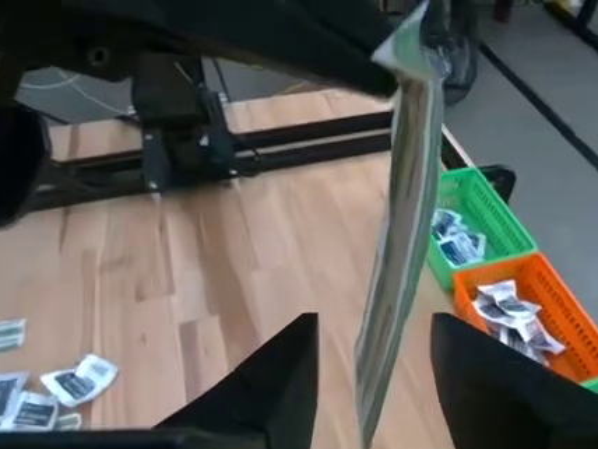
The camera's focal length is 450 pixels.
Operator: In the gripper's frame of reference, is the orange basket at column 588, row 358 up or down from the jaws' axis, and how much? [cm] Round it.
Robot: down by 21
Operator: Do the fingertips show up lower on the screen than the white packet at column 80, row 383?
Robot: Nope.
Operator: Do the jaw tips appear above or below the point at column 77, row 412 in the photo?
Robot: Above.
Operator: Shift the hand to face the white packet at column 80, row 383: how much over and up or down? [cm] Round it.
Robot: left by 27; down by 22
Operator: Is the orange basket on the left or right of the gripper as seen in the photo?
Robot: right
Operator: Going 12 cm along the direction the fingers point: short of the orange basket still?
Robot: Yep.
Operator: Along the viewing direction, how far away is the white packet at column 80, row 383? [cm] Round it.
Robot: 44
